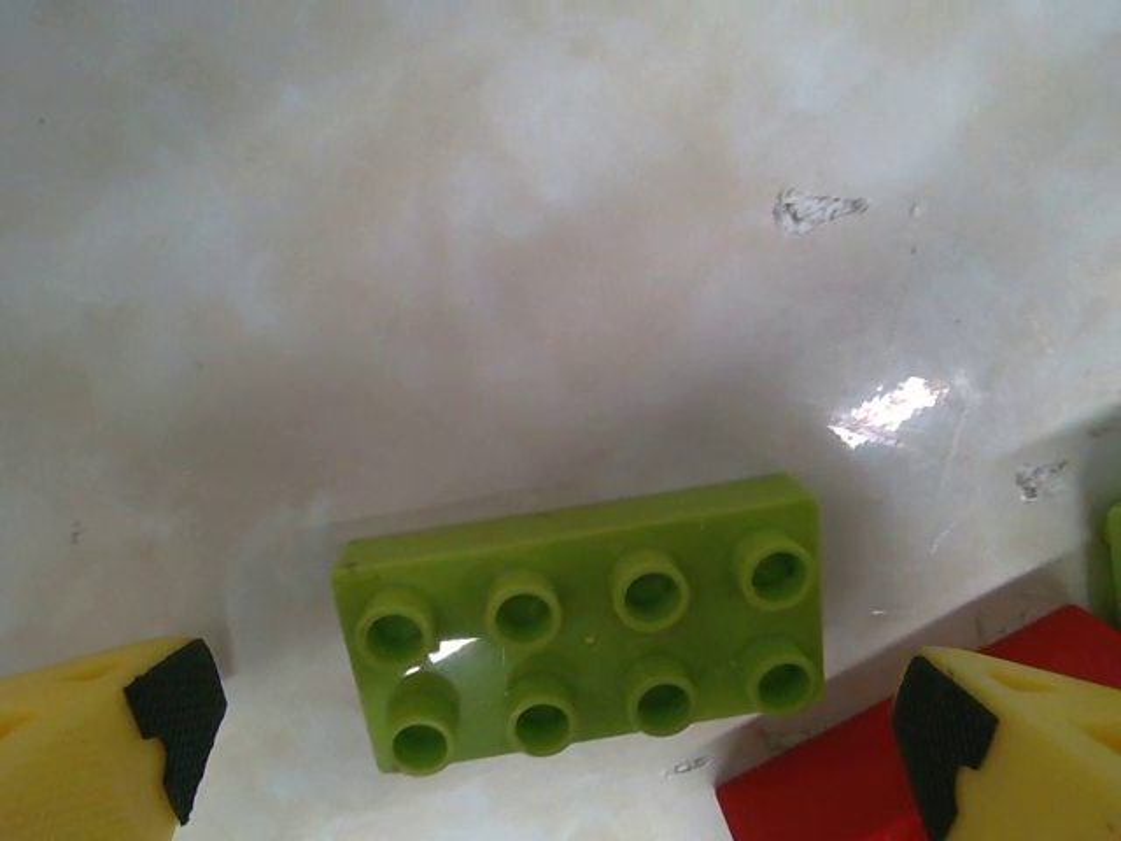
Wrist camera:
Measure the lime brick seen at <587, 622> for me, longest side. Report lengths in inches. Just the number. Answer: 2.5
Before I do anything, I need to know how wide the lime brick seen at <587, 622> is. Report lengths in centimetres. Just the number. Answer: 3.2
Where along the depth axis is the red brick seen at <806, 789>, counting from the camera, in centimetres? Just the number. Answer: 10.1
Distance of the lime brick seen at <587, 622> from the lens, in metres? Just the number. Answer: 0.091
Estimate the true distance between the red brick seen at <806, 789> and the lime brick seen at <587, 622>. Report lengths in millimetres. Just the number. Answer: 44
